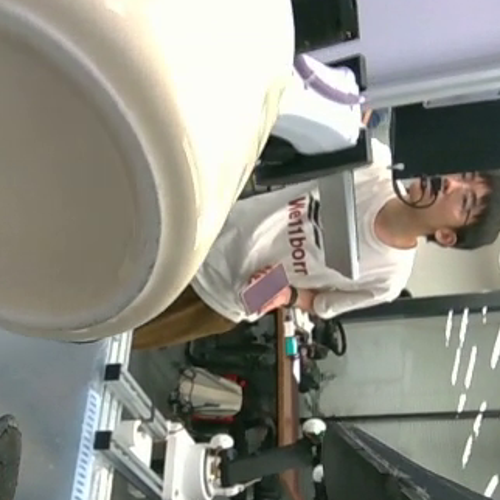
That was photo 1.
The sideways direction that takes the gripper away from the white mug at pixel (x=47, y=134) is right.
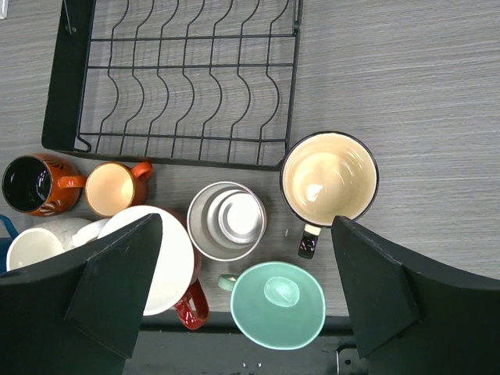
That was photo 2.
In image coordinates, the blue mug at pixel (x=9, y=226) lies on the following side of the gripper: left.
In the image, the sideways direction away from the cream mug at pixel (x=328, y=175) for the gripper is left.
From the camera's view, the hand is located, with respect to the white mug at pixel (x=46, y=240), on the right.
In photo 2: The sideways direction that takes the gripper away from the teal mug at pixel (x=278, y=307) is left.
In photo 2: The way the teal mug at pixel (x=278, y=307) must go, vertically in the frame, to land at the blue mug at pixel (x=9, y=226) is up.
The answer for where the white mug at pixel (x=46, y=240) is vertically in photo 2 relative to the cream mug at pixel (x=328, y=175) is down.
